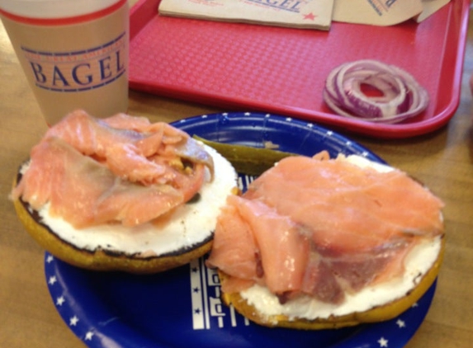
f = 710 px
**Question:** Report the longest visible dimension of the sliced red onion ring at column 382, row 81.
A. 7 cm
B. 14 cm
**Answer:** A

**Question:** What would you say the width of the bagel half at column 354, row 303 is?
A. 4 cm
B. 6 cm
C. 10 cm
D. 2 cm
**Answer:** C

**Question:** What's the minimum gripper opening that fits around the toasted bagel at column 308, row 304?
A. 11 cm
B. 3 cm
C. 6 cm
**Answer:** A

**Question:** Tell me the distance between the sliced red onion ring at column 382, row 81 and the toasted bagel at column 308, row 304.
A. 7 cm
B. 24 cm
C. 13 cm
**Answer:** B

**Question:** Which is the more faraway one, the sliced red onion ring at column 382, row 81 or the toasted bagel at column 308, row 304?
A. the toasted bagel
B. the sliced red onion ring
**Answer:** B

